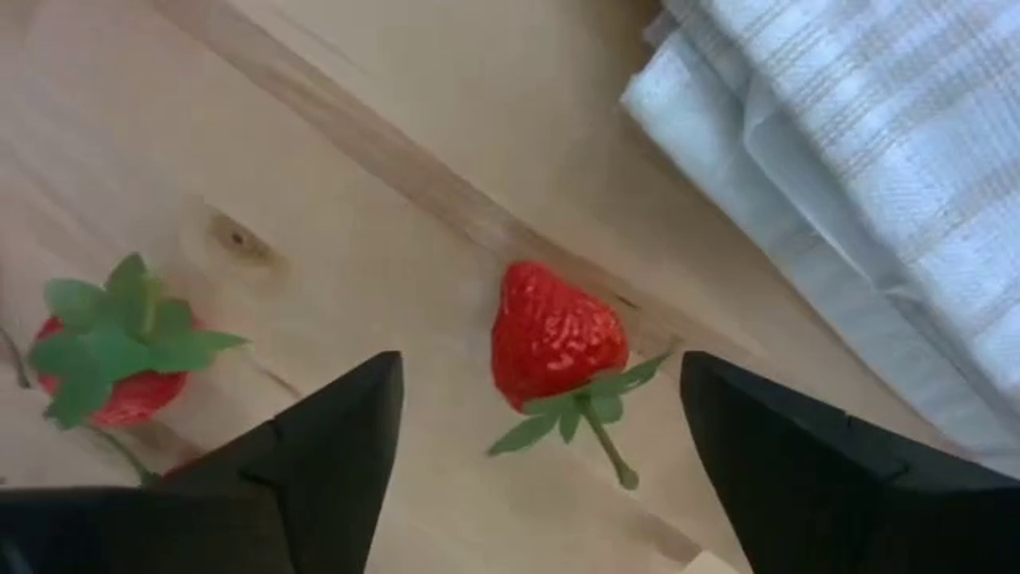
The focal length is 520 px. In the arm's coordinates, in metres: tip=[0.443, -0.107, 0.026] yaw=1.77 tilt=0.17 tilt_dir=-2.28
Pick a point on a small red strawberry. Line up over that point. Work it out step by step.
Small red strawberry: at (557, 338)
Where the gripper would land: (557, 372)
Error right in the picture: about -0.001 m
Error up in the picture: about 0.006 m
Picture right, in the arm's axes = (cos(yaw), sin(yaw)) = (cos(1.77), sin(1.77)) = (-0.198, 0.980)
Picture up, in the arm's axes = (-sin(yaw), cos(yaw)) = (-0.980, -0.198)
Move = error right * picture right + error up * picture up = -0.001 * (-0.198, 0.980) + 0.006 * (-0.980, -0.198) = (-0.006, -0.002) m
Goal = tip + move = (0.443, -0.107) + (-0.006, -0.002) = (0.437, -0.109) m
Length of the move = sqrt((-0.006)^2 + (-0.002)^2) = 0.006 m
Lined up to begin with (within 0.02 m)? 0.006 < 0.02, so yes
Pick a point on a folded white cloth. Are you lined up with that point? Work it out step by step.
Folded white cloth: at (893, 160)
Where the gripper would land: (557, 372)
Error right in the picture: about 0.063 m
Error up in the picture: about 0.044 m
Picture right, in the arm's axes = (cos(yaw), sin(yaw)) = (cos(1.77), sin(1.77)) = (-0.198, 0.980)
Picture up, in the arm's axes = (-sin(yaw), cos(yaw)) = (-0.980, -0.198)
Move = error right * picture right + error up * picture up = 0.063 * (-0.198, 0.980) + 0.044 * (-0.980, -0.198) = (-0.056, 0.053) m
Goal = tip + move = (0.443, -0.107) + (-0.056, 0.053) = (0.387, -0.054) m
Length of the move = sqrt((-0.056)^2 + 0.053^2) = 0.077 m
Lined up (within 0.02 m)? 0.077 >= 0.02, so no
